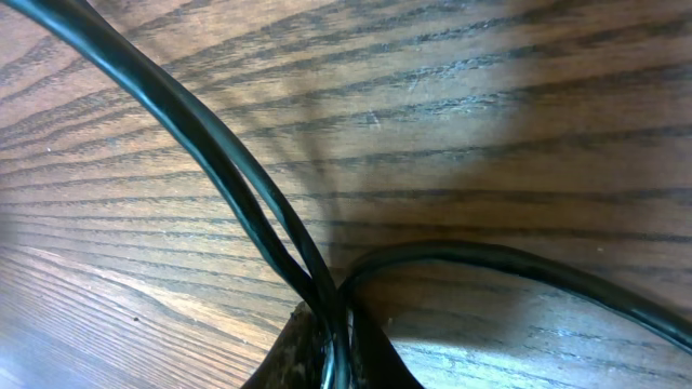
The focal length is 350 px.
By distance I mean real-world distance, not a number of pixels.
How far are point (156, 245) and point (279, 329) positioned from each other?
55 millimetres

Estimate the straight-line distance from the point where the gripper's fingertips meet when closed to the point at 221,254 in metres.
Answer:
0.045

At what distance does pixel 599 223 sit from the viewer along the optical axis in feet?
0.203

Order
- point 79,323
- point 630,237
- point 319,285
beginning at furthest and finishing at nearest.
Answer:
point 79,323 → point 319,285 → point 630,237

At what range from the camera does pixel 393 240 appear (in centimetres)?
8.2

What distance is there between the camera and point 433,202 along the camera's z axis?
74mm

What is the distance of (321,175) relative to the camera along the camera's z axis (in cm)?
8.3

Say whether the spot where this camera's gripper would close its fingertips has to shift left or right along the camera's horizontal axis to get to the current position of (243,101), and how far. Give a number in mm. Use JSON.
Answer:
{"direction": "left", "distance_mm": 24}

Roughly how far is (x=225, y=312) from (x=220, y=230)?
0.035 metres

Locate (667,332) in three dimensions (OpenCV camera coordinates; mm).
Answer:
(59, 25, 64)

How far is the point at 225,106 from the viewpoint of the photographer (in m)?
0.088

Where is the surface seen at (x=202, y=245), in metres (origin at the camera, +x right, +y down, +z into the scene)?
(-0.046, 0.017, 0.114)

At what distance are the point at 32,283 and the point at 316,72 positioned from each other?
0.735ft

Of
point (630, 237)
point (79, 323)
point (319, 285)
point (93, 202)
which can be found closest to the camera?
point (630, 237)

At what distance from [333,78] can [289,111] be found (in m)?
0.014

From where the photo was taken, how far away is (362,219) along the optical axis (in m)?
0.083

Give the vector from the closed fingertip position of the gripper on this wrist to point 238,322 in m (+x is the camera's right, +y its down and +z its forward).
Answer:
(-0.036, 0.011, 0.028)

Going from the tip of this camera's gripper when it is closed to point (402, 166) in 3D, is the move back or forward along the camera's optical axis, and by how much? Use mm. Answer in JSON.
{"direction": "back", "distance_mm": 21}

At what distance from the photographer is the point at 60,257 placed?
16.8 centimetres

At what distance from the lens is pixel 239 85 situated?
84 mm

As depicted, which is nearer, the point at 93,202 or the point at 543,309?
the point at 543,309

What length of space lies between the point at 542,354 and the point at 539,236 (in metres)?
0.030

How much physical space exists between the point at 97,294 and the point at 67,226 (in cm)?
3.7

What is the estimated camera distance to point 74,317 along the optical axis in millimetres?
190

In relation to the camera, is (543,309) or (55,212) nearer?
(543,309)

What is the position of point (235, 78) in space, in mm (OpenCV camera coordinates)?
(-26, -27, 83)
